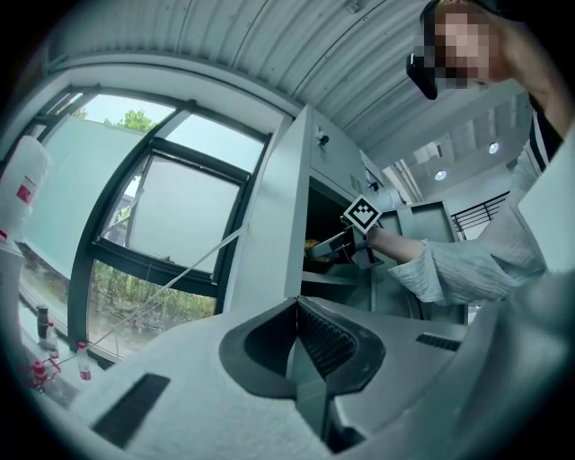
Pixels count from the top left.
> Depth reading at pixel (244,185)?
99.4 centimetres.
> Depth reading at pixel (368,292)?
34.2 centimetres.
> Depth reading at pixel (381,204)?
52.6 centimetres.
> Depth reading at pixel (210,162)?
87.7 centimetres.
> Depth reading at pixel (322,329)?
7.2 centimetres.
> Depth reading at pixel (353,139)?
151.0 centimetres.
